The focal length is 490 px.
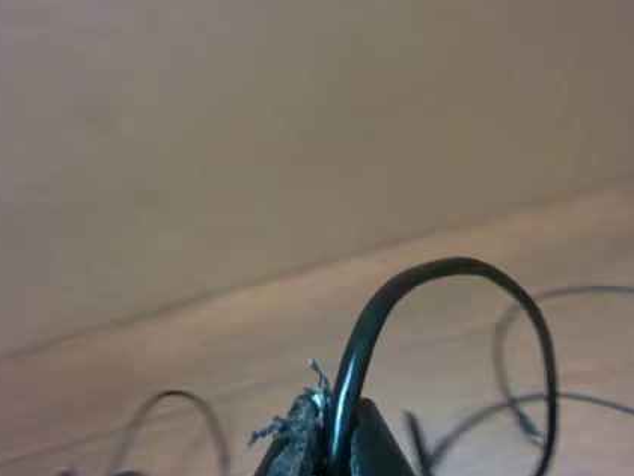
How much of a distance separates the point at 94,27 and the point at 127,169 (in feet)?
0.501

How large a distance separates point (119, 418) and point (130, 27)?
443mm

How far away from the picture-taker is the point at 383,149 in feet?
1.953

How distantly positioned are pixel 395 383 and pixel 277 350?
0.156m

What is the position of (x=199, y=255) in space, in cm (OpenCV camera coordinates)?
(-15.3, 2.3, 65.3)

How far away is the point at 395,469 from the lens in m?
0.063

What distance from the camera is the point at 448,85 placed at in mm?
553

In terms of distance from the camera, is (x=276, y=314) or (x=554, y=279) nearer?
(x=554, y=279)

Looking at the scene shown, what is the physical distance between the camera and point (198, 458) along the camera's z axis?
0.543m

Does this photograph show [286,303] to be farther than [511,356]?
Yes

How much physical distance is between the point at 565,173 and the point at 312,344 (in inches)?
16.97

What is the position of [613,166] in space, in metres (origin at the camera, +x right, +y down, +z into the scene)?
(0.433, -0.104, 0.684)

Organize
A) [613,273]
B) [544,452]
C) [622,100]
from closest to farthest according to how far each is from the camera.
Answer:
1. [544,452]
2. [613,273]
3. [622,100]

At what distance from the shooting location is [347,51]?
50.7 centimetres

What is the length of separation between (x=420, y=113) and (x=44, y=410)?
602 mm

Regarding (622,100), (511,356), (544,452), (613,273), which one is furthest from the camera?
(622,100)

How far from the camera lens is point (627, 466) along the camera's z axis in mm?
427

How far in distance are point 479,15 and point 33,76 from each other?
1.461ft

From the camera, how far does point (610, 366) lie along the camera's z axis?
0.491 m

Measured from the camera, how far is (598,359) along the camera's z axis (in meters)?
0.500

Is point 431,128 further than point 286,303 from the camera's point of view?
No

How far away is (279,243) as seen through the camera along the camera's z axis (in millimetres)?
665

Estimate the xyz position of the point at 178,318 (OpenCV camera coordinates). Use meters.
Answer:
(-0.192, 0.113, 0.694)
